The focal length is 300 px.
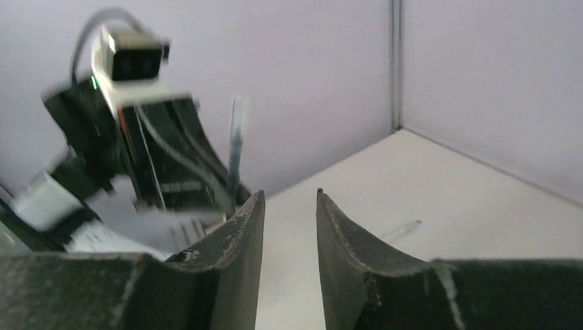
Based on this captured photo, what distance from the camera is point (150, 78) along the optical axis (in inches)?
10.48

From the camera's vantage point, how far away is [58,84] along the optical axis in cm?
54.7

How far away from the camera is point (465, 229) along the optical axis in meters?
0.630

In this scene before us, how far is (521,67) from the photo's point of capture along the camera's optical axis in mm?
645

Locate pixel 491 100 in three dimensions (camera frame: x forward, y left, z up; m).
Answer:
(0.737, -0.495, 0.163)

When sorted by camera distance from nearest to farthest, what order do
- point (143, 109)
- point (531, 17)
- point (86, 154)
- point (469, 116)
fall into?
point (143, 109)
point (86, 154)
point (531, 17)
point (469, 116)

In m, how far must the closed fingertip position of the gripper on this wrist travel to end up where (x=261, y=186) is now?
0.734

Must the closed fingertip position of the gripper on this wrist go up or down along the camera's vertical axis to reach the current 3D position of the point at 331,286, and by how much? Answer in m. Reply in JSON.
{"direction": "down", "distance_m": 0.022}

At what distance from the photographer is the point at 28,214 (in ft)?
1.094

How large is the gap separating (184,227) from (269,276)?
304 mm

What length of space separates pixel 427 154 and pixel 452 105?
15.3cm

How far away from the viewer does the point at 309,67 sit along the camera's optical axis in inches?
30.97

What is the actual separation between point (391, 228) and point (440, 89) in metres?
0.455

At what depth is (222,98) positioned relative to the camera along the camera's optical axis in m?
0.714

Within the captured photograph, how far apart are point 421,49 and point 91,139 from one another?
0.852 m

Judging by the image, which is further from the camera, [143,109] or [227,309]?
[143,109]

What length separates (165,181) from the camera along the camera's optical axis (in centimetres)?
25.5

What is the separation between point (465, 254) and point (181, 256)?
64.6 centimetres

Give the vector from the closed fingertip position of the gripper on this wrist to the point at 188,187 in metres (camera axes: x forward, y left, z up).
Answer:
(0.103, 0.089, -0.002)

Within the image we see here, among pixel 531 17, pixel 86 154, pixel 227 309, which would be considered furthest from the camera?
pixel 531 17

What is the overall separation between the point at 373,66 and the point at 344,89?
0.119 meters

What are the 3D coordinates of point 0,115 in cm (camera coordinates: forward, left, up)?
(52.9, 52.8, 9.0)

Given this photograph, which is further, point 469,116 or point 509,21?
point 469,116

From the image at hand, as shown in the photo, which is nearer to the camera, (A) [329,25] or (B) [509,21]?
(B) [509,21]

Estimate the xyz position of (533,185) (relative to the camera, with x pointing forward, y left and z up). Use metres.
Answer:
(0.687, -0.562, -0.047)

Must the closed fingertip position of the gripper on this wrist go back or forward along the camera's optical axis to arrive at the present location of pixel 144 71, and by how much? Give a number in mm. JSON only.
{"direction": "forward", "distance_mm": 109}

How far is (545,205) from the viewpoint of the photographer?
2.085 ft
